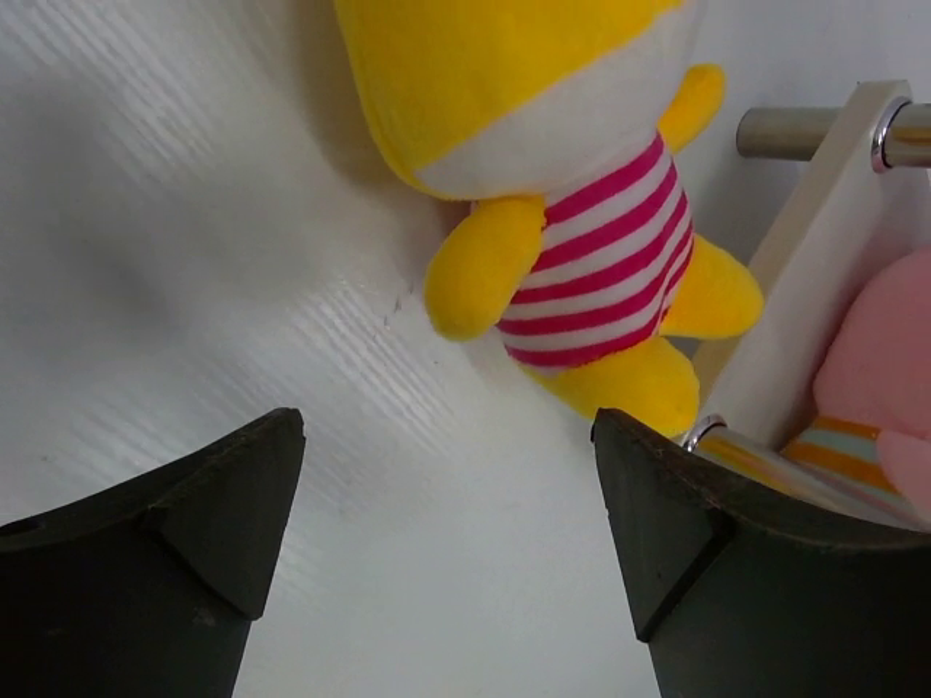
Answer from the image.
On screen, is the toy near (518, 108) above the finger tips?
Yes.
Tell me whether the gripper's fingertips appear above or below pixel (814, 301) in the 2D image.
In the 2D image, the gripper's fingertips are below pixel (814, 301).
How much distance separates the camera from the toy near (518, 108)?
The camera is 13.2 cm from the toy near (518, 108).
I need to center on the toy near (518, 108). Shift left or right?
Looks like right.
